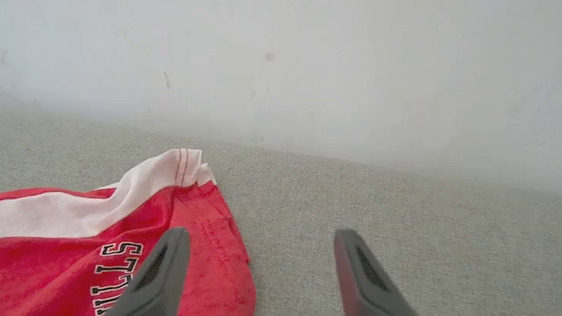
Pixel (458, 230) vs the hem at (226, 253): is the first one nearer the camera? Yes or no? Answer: no
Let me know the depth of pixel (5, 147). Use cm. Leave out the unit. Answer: 34.5
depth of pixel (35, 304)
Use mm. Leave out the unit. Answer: 179
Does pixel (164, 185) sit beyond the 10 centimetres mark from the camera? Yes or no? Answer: yes
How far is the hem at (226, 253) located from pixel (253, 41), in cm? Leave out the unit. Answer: 28.1
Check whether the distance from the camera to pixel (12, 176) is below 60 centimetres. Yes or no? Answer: yes
